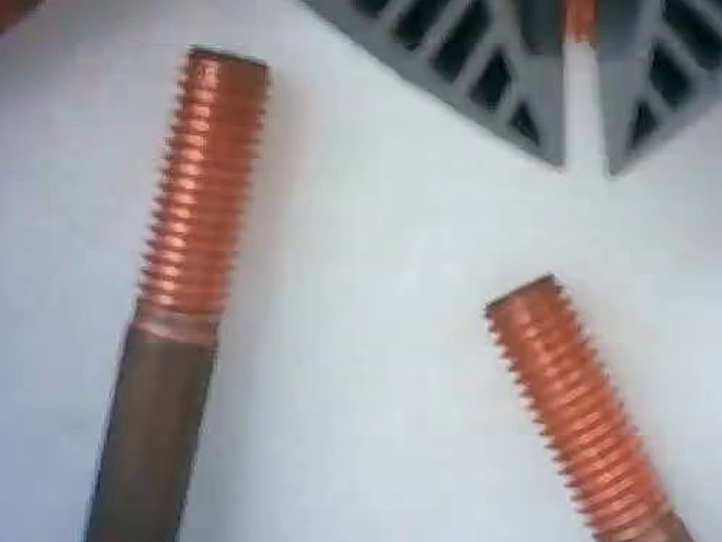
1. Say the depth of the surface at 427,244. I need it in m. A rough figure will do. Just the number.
0.16
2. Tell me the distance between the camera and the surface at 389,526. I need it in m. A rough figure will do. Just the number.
0.15
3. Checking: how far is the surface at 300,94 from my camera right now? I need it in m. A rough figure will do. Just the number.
0.16
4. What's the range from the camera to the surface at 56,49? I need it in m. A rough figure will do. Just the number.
0.15
